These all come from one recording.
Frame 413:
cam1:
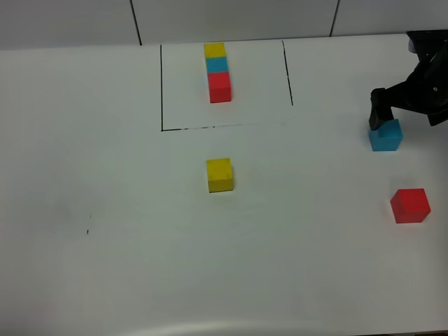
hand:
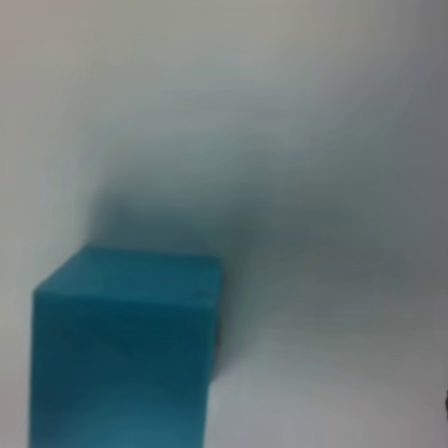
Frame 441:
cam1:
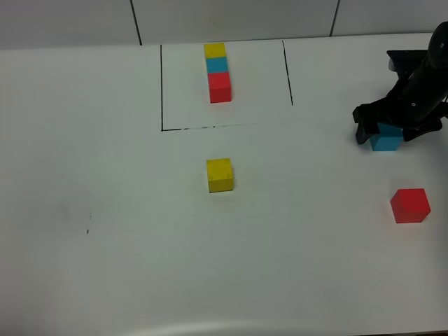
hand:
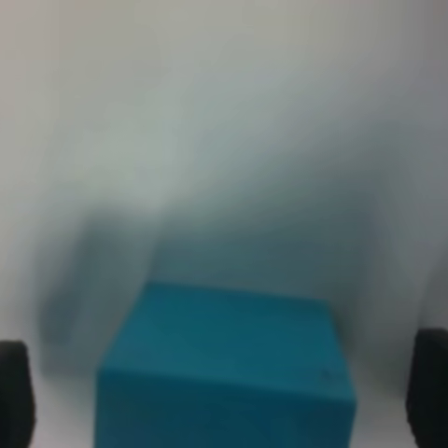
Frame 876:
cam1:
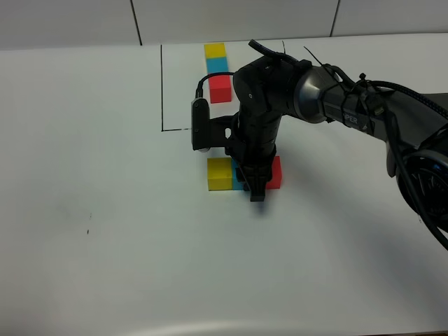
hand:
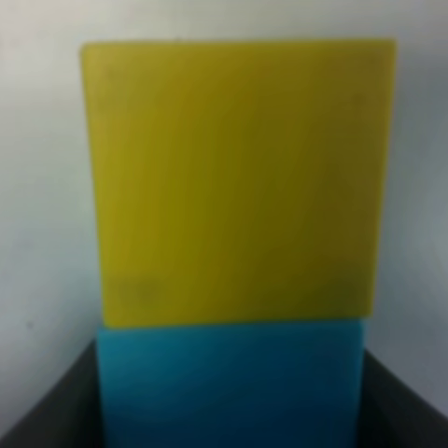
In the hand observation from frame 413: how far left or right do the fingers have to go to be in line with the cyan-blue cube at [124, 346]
left: 1.7 centimetres
